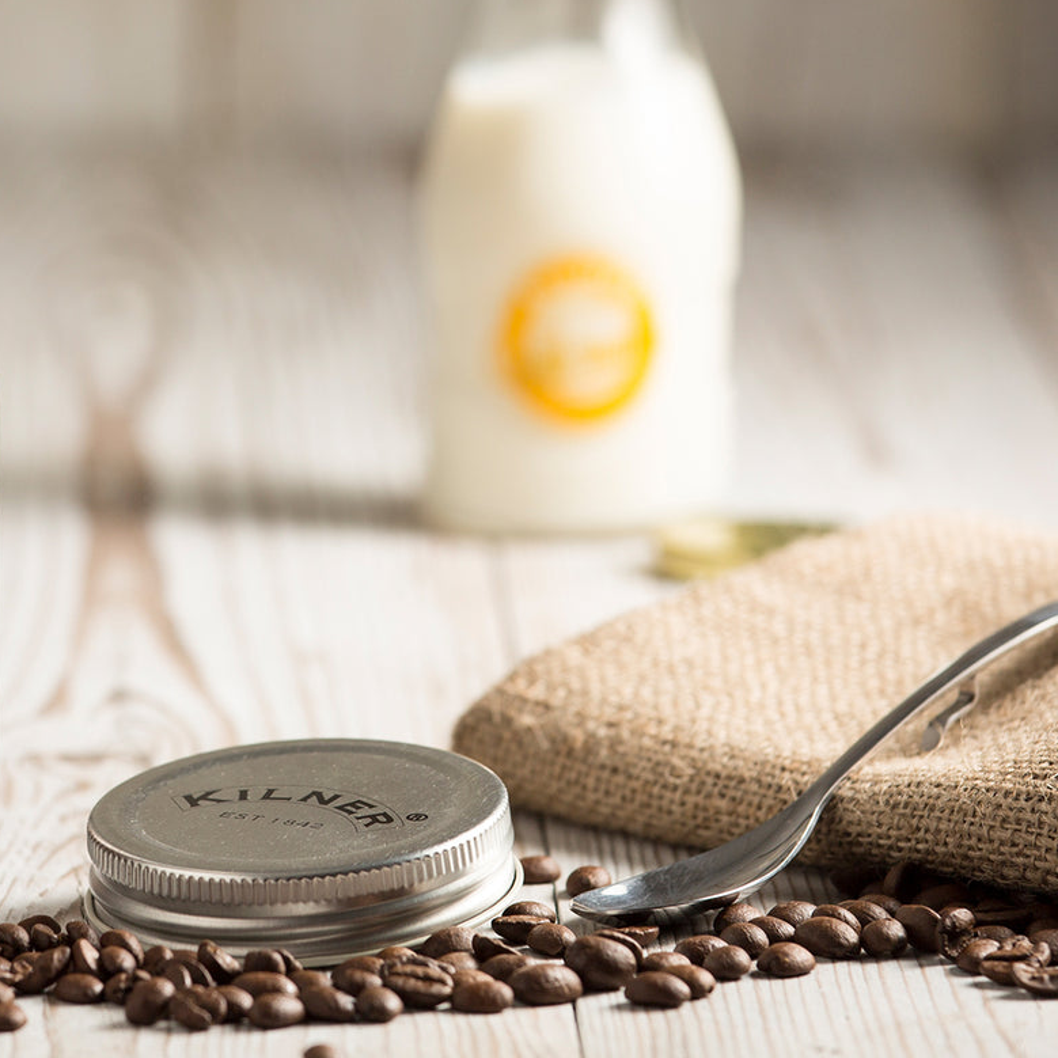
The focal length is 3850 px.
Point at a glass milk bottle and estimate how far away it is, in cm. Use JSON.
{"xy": [577, 220], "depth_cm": 87.3}
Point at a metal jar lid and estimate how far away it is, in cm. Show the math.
Location: (303, 848)
Edges: (88, 854), (512, 838)
Apparent size = sqrt((512 - 88)^2 + (854 - 838)^2) = 424 px
True size ≈ 7.3 cm
Distance from the camera = focal length * true size / apparent size = 3850 * 7.3 / 424 = 66.3 cm
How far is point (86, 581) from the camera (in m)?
0.85
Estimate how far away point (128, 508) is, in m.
0.90
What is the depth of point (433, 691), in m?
0.78
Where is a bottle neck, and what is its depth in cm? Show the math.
Location: (580, 7)
Edges: (477, 4), (682, 10)
Apparent size = sqrt((682 - 477)^2 + (10 - 4)^2) = 205 px
True size ≈ 4.7 cm
Distance from the camera = focal length * true size / apparent size = 3850 * 4.7 / 205 = 88.3 cm
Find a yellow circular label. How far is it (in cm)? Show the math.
Location: (576, 338)
Edges: (567, 421), (587, 254)
Apparent size = sqrt((587 - 567)^2 + (421 - 254)^2) = 168 px
True size ≈ 3.8 cm
Distance from the camera = focal length * true size / apparent size = 3850 * 3.8 / 168 = 87.1 cm
